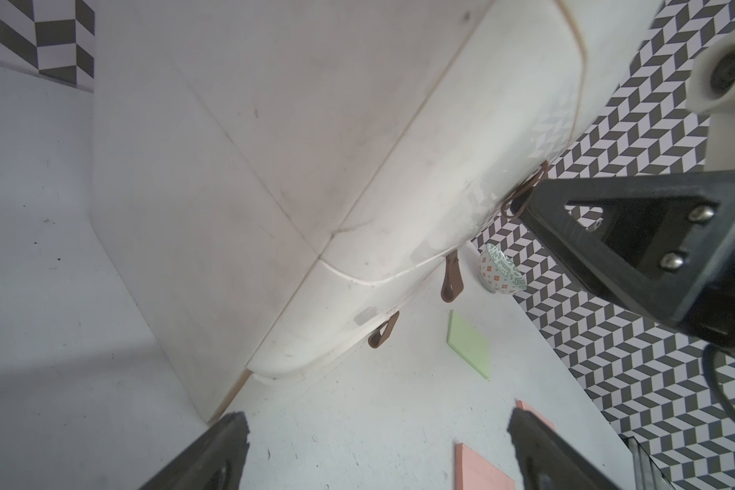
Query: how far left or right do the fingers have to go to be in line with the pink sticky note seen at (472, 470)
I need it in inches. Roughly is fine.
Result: right by 4 in
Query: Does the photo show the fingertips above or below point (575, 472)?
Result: above
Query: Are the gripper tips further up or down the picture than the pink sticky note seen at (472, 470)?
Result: up
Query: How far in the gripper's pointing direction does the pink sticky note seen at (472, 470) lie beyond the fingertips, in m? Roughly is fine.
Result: 0.09 m
